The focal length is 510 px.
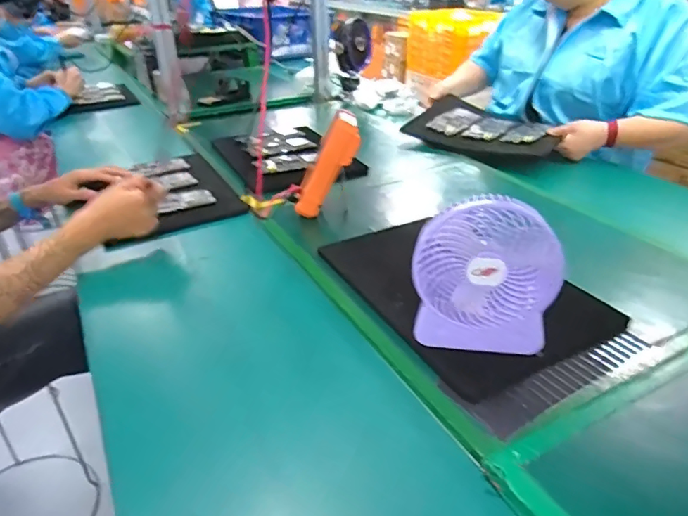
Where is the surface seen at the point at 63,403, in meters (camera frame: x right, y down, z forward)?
(-0.608, 0.315, 1.103)

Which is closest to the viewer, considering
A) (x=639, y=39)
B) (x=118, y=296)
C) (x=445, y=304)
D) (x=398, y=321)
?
(x=445, y=304)

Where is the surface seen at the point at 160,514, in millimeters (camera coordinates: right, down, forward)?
(-168, 235, 465)

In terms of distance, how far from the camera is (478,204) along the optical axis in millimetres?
491

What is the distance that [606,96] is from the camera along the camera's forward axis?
1.14 m

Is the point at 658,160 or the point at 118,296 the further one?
the point at 658,160

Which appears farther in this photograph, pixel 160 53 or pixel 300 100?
pixel 300 100

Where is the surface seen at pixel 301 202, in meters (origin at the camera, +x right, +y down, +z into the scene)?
(-0.070, -0.090, 0.833)

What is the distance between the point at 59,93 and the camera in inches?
56.39

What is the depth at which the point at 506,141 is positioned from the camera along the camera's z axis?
1103 millimetres

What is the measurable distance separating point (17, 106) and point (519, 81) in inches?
52.16

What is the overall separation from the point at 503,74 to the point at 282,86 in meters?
1.02

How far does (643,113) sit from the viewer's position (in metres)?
1.08

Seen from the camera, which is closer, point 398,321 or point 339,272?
point 398,321

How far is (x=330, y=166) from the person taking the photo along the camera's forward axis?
81.4 cm

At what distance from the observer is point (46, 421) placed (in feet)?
4.34

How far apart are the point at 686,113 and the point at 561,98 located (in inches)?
9.97

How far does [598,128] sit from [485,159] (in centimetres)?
23.3

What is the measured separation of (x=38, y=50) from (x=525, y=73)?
1833mm

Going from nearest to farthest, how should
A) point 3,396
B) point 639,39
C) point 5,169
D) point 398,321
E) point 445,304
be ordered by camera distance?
point 445,304 → point 398,321 → point 3,396 → point 639,39 → point 5,169

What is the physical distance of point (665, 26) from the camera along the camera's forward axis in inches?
41.96

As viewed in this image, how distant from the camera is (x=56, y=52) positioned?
213.1 centimetres

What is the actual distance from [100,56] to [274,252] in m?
2.11
